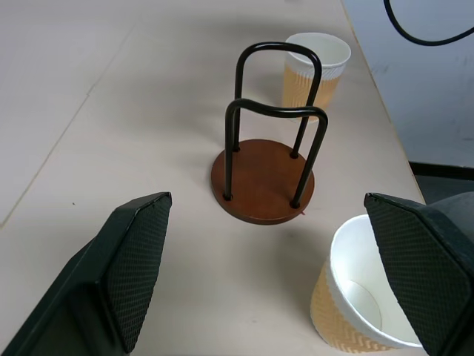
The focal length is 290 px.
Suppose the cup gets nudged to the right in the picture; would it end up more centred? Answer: no
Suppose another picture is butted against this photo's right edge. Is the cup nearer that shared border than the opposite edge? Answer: yes
